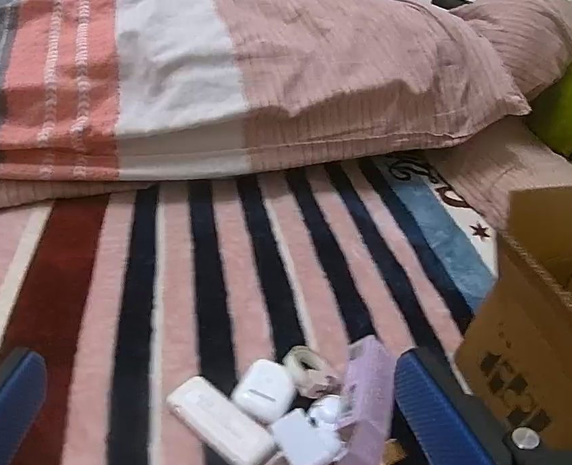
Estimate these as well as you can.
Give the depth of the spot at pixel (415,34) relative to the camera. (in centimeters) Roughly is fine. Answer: 55 cm
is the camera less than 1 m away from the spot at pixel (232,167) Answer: yes
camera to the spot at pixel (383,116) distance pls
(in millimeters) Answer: 550 mm
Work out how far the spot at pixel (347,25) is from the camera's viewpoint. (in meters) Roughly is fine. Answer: 0.56 m
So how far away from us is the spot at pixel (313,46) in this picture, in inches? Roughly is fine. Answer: 21 in
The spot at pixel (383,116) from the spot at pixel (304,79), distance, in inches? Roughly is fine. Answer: 5 in
